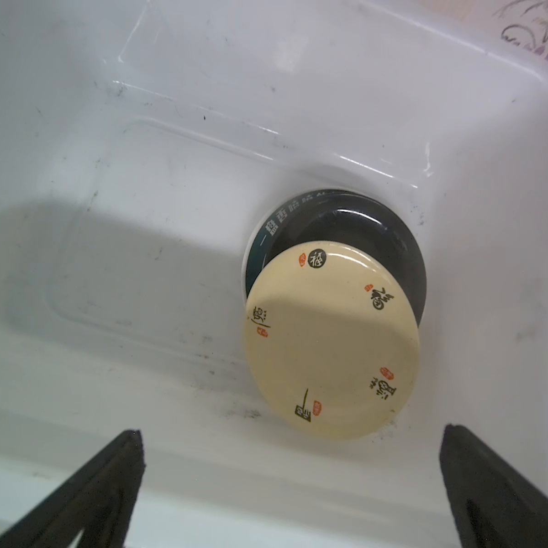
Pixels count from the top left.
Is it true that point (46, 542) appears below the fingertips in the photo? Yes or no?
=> Yes.
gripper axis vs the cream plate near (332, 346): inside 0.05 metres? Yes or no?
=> No.
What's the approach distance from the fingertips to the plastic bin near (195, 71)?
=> About 27.8 centimetres.
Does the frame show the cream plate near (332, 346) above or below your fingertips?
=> The cream plate near (332, 346) appears above the fingertips in the frame.
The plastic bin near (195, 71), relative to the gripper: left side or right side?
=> I'd say left.
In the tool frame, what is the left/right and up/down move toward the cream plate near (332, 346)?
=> Go 3.1 centimetres right and 6.7 centimetres down.
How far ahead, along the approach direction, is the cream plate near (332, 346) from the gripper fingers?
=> About 12.6 centimetres along the axis.
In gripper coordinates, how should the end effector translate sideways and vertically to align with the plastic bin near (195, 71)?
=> Go 9.0 centimetres left and 11.5 centimetres up.
